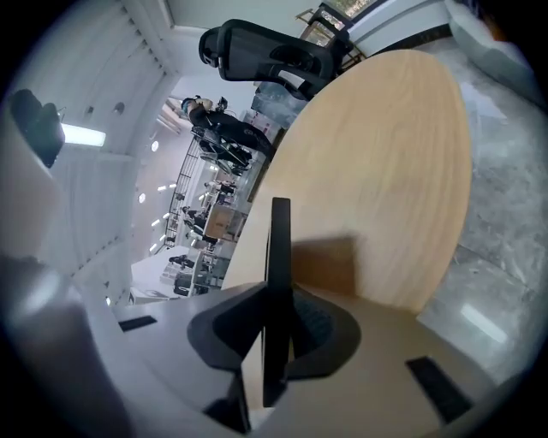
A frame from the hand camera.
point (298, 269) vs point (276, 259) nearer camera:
Point (276, 259).
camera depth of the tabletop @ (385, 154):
0.086m.
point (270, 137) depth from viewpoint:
2.087m.
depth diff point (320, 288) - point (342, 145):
-0.026m.
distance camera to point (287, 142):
0.361m.
